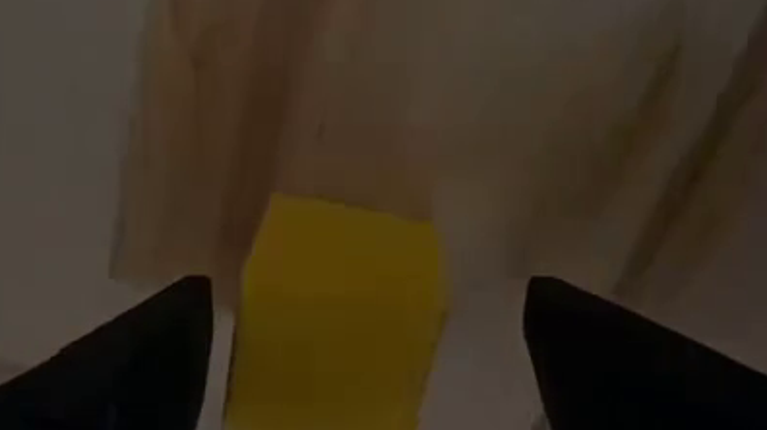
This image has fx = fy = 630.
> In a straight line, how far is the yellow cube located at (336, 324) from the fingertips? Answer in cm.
2.3 cm
